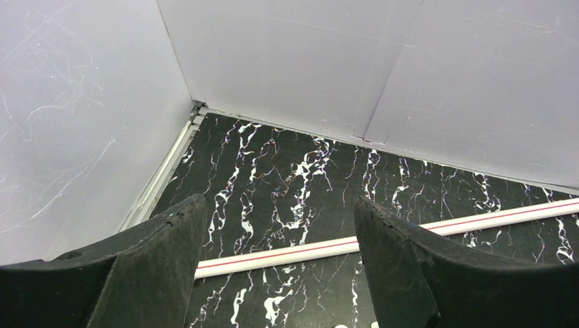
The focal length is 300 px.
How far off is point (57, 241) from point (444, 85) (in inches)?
25.02

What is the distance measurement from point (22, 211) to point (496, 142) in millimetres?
740

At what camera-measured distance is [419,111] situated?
52.3 centimetres

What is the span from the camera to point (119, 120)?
482 millimetres

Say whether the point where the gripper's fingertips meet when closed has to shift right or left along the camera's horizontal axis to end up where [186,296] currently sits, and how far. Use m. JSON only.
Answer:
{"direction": "left", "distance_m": 0.038}

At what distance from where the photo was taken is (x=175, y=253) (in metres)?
0.107

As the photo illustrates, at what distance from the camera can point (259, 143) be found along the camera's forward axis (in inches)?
24.33

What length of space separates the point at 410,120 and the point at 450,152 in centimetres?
11.7

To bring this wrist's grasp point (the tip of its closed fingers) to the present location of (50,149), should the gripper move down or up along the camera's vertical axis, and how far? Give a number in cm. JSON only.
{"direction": "up", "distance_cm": 4.0}

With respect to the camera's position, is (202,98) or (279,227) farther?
(202,98)

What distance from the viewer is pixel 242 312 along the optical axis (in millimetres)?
445

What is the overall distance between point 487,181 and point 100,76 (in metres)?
0.700

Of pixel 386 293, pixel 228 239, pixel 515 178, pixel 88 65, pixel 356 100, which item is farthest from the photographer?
pixel 515 178

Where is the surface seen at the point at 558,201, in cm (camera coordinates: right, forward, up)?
(49.4, 52.4, -6.3)

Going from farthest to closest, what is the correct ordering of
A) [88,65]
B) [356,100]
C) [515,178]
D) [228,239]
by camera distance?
[515,178] → [356,100] → [228,239] → [88,65]

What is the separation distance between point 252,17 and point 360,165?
1.100ft

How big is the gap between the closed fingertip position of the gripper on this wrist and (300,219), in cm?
38.7

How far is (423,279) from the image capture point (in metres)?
0.077

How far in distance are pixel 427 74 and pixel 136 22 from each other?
1.526ft

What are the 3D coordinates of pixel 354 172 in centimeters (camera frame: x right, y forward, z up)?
(13.9, 58.2, -1.1)

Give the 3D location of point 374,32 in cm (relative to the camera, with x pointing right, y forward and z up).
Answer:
(13.3, 43.2, 19.8)

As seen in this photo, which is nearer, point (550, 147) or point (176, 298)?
point (176, 298)

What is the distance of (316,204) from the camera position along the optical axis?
543 mm

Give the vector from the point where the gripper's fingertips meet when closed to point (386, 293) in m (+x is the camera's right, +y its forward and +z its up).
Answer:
(0.039, -0.046, -0.027)

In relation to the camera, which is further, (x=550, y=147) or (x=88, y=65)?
(x=550, y=147)

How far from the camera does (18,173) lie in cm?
34.4

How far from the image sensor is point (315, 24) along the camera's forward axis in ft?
1.469
